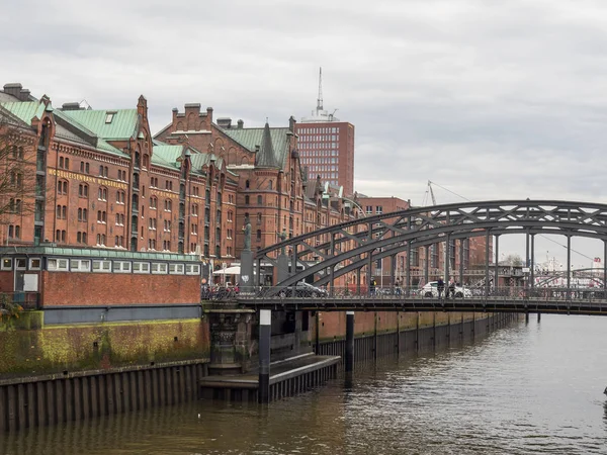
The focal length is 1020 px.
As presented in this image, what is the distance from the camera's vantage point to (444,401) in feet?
185

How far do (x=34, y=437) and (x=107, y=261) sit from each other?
11320 millimetres

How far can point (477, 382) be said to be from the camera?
6681 cm

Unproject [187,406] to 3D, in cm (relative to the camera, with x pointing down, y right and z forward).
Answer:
(906, -585, 5159)

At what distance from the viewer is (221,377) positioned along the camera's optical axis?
55281 millimetres

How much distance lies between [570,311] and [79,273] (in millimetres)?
24564

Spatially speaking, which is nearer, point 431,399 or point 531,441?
point 531,441

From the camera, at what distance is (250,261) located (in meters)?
63.5

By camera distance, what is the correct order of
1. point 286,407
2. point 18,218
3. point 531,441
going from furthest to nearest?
point 18,218
point 286,407
point 531,441

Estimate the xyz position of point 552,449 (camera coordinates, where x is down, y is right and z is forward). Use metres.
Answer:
(9.28, 10.43, 42.75)

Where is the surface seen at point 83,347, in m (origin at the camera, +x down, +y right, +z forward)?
(5.50, -10.09, 46.88)

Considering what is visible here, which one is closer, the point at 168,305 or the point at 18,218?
the point at 168,305

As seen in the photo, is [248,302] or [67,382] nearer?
[67,382]

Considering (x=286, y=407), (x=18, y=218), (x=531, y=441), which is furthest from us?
(x=18, y=218)

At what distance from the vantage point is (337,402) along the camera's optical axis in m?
55.5

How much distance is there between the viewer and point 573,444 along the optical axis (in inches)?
1726

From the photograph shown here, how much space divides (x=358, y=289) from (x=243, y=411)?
10.9 m

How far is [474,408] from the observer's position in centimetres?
5362

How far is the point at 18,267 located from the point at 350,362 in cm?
3325

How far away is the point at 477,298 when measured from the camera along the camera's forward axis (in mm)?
54656

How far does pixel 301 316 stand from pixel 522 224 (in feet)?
59.2

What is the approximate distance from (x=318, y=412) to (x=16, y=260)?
54.9 feet

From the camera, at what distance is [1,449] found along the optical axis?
127 ft
